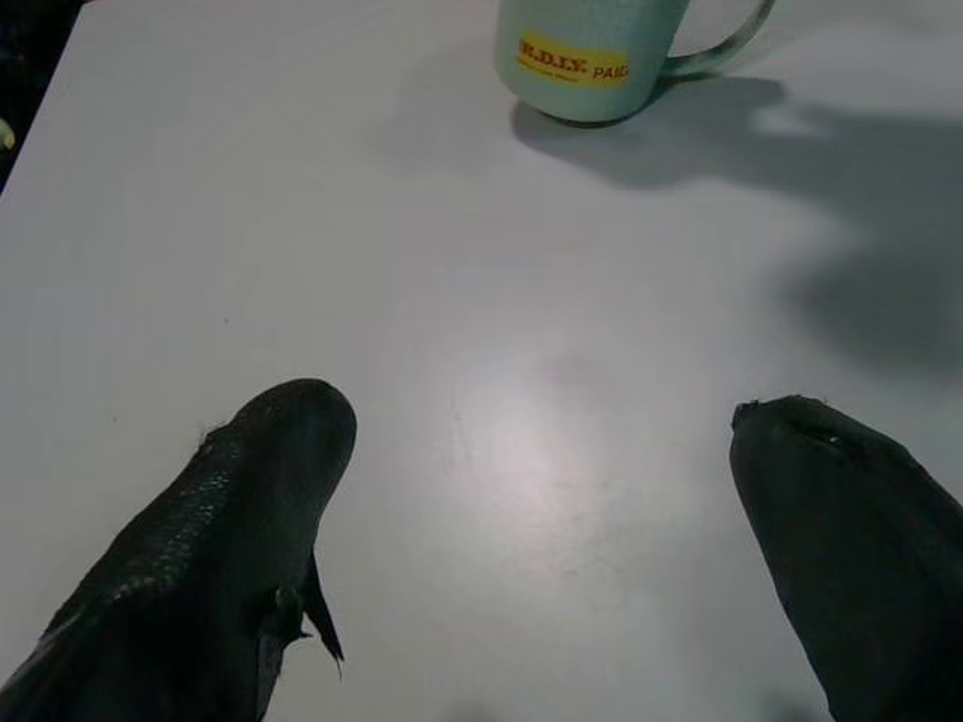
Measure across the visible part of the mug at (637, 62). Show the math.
True size ≈ 9.9 cm
Opposite edges: (497, 62), (723, 62)
Size in the image = 723 - 497 = 226 px
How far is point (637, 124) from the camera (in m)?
0.27
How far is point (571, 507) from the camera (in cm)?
18.8
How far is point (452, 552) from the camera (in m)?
0.18
